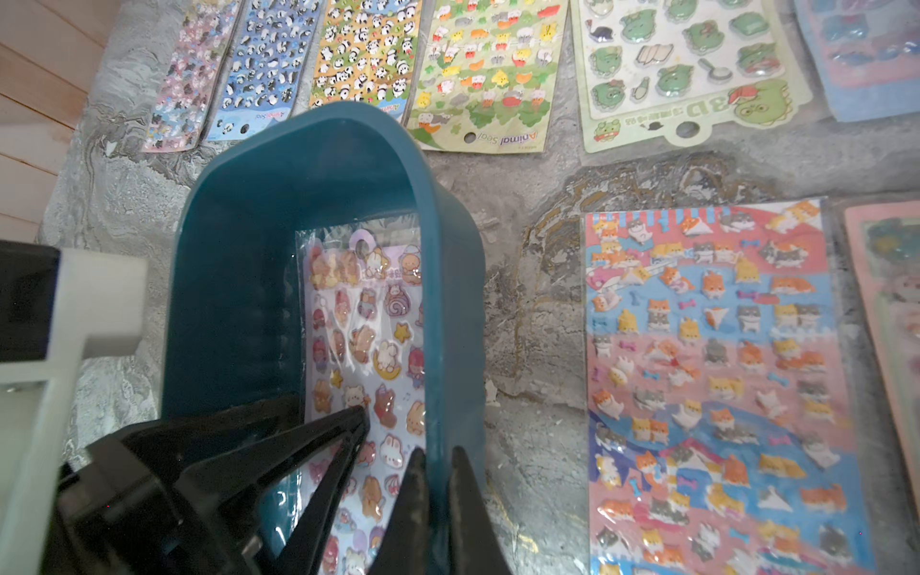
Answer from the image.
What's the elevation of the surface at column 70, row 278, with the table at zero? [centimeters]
14.0 centimeters
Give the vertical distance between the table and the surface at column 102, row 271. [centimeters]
13.5 centimeters
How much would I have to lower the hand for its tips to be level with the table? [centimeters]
8.8 centimeters
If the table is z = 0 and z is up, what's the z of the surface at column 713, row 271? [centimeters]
0.0 centimeters
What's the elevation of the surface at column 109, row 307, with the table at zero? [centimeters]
13.1 centimeters
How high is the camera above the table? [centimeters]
18.6 centimeters
